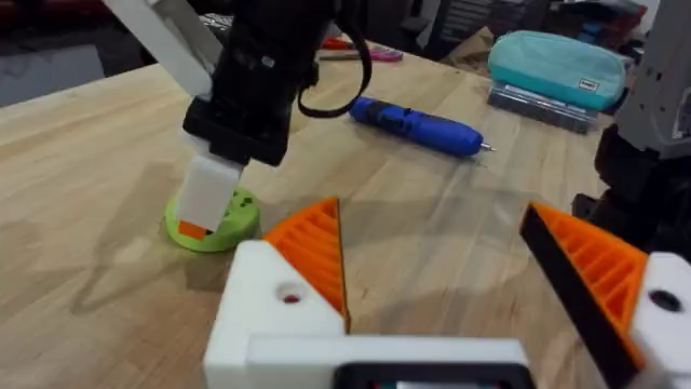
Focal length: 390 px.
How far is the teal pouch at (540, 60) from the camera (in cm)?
69.0
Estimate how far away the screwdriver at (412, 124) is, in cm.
61.3
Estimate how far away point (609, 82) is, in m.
0.708
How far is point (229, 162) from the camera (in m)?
0.272
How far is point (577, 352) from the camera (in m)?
0.340
